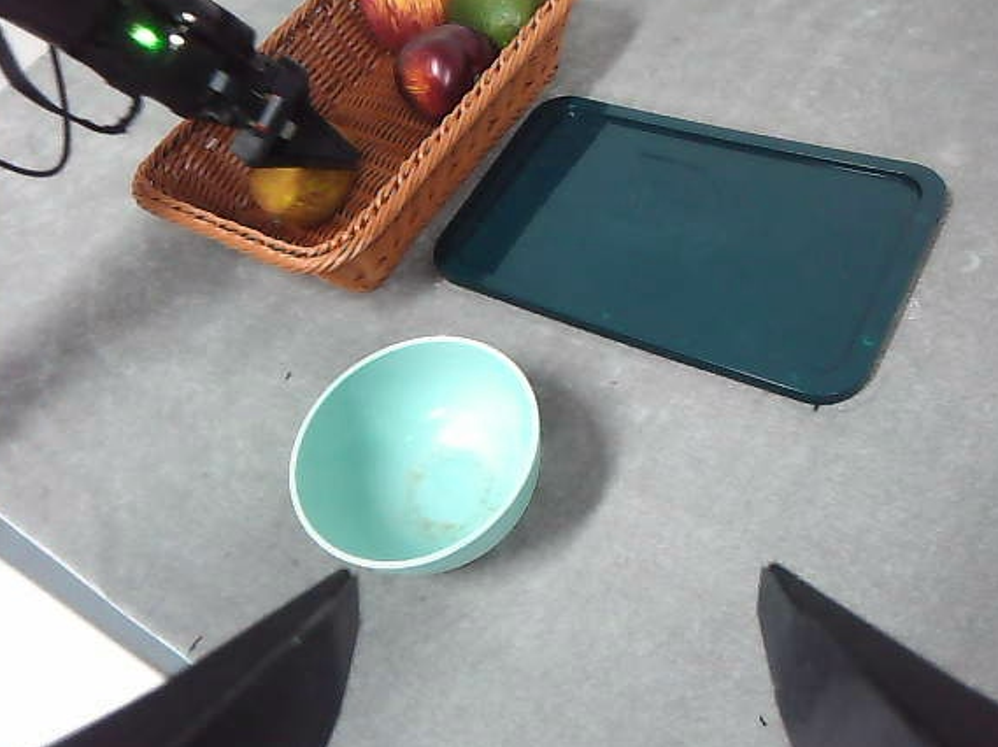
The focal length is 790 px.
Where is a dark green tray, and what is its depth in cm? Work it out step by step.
Location: (718, 239)
Opposite edges: (493, 164), (906, 298)
Size in pixels = sqrt((906 - 493)^2 + (298 - 164)^2) = 434 px
Physical size ≈ 26.8 cm
Distance from the camera = focal length * physical size / size in pixels = 790 * 26.8 / 434 = 48.8 cm
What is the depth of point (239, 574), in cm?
41.1
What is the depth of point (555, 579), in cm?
37.3
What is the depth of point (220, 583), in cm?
41.1
